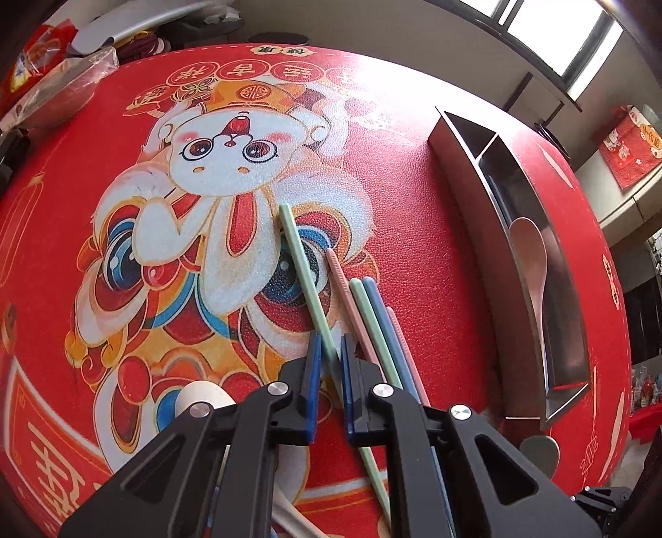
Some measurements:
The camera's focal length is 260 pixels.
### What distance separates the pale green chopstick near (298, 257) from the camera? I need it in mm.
The pale green chopstick near (298, 257) sits about 143 mm away.

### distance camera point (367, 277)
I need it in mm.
143 mm or so.

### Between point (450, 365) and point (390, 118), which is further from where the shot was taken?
Probably point (390, 118).

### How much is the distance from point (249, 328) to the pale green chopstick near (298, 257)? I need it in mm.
That's roughly 48 mm.

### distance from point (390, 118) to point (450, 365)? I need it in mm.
Around 243 mm, point to point.

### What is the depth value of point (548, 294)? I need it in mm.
Maybe 169 mm.

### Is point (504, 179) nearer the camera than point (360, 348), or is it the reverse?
Point (360, 348).

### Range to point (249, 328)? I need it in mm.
127 mm.

